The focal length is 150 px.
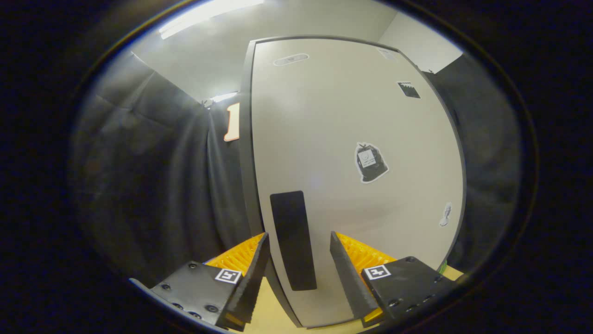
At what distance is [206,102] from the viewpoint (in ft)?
2.678

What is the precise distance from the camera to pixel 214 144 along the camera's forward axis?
766mm

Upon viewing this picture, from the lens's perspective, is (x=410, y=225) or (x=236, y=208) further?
(x=236, y=208)

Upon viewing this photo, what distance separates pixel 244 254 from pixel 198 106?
100.5 centimetres

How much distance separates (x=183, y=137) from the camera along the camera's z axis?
59.4 centimetres

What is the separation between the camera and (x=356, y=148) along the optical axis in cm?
15.5

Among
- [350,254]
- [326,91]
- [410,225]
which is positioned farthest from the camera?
[326,91]

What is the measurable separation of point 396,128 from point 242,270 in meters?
0.216

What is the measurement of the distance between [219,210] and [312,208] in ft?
2.379

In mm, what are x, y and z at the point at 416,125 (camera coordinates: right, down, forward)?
(155, -73, 149)

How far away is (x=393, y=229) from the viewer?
0.138m

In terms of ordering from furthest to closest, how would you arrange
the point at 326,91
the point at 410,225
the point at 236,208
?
the point at 236,208, the point at 326,91, the point at 410,225

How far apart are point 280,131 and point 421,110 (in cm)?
20.8

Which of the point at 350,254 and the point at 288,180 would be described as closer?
the point at 350,254

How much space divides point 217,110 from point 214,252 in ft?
3.229

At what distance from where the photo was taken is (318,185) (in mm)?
155

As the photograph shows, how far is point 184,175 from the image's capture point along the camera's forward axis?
0.589 meters

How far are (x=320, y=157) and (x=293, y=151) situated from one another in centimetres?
3.0

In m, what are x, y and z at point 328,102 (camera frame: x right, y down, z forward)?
(0.034, -0.097, 0.164)

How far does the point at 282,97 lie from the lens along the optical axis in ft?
0.559

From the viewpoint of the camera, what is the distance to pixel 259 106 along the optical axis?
6.75 inches

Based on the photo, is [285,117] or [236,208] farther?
[236,208]

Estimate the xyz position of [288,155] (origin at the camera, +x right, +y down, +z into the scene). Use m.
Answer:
(-0.013, -0.022, 0.161)
